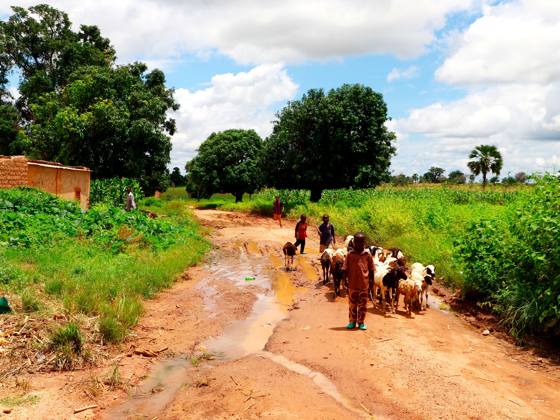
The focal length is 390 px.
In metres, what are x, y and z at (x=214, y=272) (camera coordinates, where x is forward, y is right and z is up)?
(12.13, -2.04, -1.93)

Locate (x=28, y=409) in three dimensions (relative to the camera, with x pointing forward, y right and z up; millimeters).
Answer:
(4317, -2803, -2226)

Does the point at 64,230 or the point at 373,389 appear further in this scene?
the point at 64,230

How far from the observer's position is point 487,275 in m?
8.32

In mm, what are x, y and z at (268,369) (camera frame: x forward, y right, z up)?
(5536, -167, -2232)

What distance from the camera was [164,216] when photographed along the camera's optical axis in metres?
22.1

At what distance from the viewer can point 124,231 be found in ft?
43.0

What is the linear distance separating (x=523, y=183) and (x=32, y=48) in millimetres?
35396

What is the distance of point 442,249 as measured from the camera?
11.4 m

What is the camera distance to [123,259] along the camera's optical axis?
10882mm

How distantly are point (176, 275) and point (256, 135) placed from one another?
42144mm

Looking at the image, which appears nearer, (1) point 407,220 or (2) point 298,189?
(1) point 407,220

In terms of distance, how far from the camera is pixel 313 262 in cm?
1324

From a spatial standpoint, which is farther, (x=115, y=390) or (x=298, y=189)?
(x=298, y=189)

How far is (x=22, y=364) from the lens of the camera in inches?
207

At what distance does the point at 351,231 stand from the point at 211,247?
6222 millimetres

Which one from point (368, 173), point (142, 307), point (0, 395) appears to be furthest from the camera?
point (368, 173)

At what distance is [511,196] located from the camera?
20.3m

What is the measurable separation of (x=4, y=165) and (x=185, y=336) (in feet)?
43.5

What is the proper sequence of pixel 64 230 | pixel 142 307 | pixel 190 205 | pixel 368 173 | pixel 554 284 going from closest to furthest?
pixel 554 284 < pixel 142 307 < pixel 64 230 < pixel 368 173 < pixel 190 205

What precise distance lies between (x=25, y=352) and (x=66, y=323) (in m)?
0.75

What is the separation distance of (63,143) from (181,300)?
19.3 metres

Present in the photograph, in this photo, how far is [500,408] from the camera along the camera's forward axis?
15.1 feet
